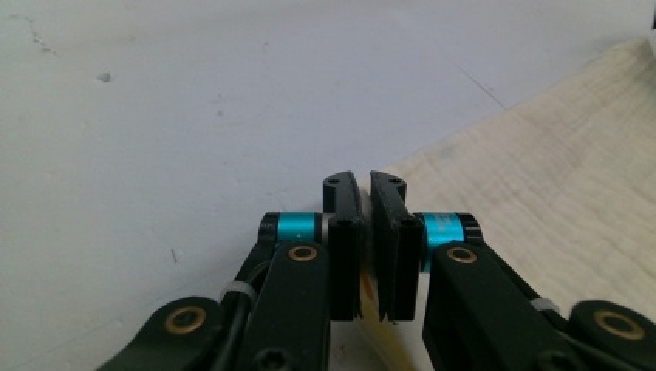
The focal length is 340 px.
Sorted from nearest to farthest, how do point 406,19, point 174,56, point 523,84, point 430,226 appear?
point 430,226 < point 174,56 < point 523,84 < point 406,19

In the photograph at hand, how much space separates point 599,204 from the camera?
0.16 m

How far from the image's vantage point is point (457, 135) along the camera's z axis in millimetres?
176

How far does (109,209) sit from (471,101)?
189 mm

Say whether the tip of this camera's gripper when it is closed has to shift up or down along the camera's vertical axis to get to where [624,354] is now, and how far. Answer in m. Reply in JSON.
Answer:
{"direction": "down", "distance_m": 0.016}

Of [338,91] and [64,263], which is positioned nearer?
[64,263]

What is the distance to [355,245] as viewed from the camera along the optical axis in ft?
0.25

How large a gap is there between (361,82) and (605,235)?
0.460 ft

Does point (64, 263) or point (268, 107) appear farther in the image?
point (268, 107)

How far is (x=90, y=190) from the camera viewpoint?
126mm

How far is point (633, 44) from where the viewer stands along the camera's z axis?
274mm

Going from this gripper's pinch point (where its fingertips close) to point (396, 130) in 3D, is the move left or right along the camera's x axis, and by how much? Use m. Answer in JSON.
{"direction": "right", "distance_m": 0.025}

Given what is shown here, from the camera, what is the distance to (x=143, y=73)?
16.7 centimetres

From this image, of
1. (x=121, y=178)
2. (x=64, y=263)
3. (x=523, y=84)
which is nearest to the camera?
(x=64, y=263)

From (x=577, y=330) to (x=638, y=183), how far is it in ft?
0.58

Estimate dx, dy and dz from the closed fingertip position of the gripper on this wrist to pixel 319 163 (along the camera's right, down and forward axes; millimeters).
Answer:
(-14, -18, 37)

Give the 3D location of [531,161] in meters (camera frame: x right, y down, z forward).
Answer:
(0.105, -0.013, 0.173)

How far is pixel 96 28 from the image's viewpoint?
181mm

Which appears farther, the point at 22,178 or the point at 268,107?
the point at 268,107

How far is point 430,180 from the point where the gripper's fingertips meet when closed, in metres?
0.06

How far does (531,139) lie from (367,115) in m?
0.09

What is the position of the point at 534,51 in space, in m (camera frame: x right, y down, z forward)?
(0.149, -0.097, 0.241)

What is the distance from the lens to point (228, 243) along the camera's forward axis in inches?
4.82

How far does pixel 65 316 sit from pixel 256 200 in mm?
70

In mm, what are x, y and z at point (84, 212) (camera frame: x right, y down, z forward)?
(-88, 10, 121)

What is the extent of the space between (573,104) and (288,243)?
8.74 inches

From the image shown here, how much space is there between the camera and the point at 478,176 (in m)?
0.16
